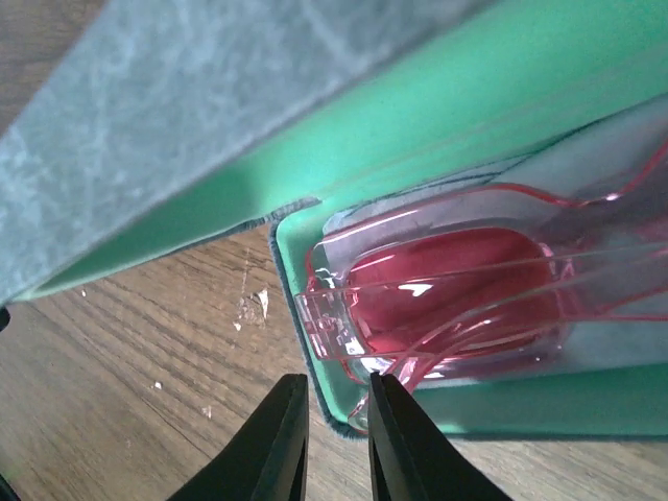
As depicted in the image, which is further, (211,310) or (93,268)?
(211,310)

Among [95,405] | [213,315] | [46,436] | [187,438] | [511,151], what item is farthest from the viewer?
[46,436]

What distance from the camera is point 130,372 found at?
20.1 cm

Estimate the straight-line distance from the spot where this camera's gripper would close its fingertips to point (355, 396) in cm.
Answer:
2.2

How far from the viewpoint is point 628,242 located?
0.08 m

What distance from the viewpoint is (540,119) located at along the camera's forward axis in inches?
2.98

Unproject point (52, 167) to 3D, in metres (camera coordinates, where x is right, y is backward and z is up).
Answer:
(-0.027, -0.039, 0.008)

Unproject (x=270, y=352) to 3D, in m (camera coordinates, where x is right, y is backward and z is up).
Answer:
(-0.022, -0.147, -0.037)

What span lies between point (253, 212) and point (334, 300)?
0.109ft

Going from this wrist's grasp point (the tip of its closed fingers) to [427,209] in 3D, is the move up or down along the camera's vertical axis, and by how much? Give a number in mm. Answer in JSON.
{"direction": "up", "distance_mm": 44}

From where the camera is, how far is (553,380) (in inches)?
3.60

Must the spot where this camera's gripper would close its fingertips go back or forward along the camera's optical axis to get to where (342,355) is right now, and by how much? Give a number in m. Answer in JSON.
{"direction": "forward", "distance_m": 0.019}

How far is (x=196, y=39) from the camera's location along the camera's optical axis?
27mm

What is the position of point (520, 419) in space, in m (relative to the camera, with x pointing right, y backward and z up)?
(0.042, -0.089, -0.037)

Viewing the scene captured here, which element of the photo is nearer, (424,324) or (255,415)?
(255,415)

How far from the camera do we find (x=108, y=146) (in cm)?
3.4

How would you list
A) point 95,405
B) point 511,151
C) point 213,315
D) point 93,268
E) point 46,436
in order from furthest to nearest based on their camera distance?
point 46,436 → point 95,405 → point 213,315 → point 511,151 → point 93,268

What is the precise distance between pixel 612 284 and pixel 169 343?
16.5 cm

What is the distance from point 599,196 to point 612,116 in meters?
0.01

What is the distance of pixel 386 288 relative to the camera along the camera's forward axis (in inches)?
4.16

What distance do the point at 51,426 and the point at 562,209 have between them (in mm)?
319

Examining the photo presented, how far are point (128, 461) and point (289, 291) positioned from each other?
0.566ft

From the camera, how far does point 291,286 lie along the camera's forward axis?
0.380ft

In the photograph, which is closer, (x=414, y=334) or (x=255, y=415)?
(x=255, y=415)

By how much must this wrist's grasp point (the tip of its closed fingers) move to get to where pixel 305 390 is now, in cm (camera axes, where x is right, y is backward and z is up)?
(-0.7, 0.8, 0.4)

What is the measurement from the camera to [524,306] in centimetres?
9.1
